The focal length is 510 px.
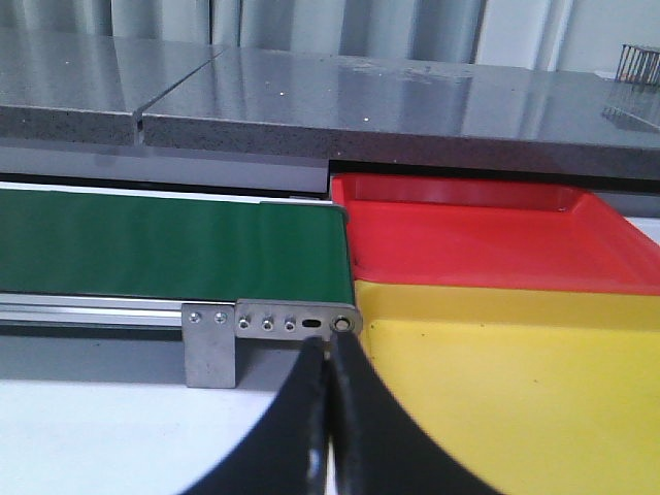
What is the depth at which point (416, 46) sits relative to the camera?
1.17 m

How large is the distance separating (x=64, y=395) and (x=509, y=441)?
11.27 inches

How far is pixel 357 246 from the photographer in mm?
532

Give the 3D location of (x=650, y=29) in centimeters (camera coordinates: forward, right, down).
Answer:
(112.5, 71.1, -45.4)

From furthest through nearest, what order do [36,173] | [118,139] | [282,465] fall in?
1. [36,173]
2. [118,139]
3. [282,465]

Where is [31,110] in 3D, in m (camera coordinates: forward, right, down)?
(0.578, -0.333, -0.141)

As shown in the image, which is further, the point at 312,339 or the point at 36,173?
the point at 36,173

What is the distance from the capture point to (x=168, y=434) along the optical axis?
1.022ft

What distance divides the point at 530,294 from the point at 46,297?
0.36 meters

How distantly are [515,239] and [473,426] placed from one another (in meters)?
0.29

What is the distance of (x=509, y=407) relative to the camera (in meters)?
0.34

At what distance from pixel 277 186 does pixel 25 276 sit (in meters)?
0.35

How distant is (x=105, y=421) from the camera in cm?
31.7

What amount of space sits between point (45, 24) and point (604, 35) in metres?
1.23

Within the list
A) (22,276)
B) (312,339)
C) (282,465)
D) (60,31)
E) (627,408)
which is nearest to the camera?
(282,465)

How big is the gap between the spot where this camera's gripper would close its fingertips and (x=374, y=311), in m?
0.31

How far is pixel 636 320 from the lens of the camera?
1.406ft

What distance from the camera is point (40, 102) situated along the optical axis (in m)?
0.59

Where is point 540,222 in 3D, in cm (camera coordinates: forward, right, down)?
(61.7, 25.8, -1.6)

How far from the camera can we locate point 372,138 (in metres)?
0.59

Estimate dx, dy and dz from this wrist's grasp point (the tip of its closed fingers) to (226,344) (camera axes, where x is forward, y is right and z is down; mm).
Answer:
(214, -68, 39)

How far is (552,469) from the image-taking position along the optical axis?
30.3cm

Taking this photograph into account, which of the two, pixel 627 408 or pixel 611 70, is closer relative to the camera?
pixel 627 408

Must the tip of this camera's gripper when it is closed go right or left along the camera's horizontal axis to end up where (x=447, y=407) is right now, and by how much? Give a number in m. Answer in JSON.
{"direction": "right", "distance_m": 0.077}

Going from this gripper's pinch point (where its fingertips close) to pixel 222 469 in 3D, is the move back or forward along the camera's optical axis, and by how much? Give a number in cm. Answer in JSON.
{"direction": "back", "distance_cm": 5.0}

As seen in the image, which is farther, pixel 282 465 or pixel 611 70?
pixel 611 70

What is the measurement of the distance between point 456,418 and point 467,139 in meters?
0.36
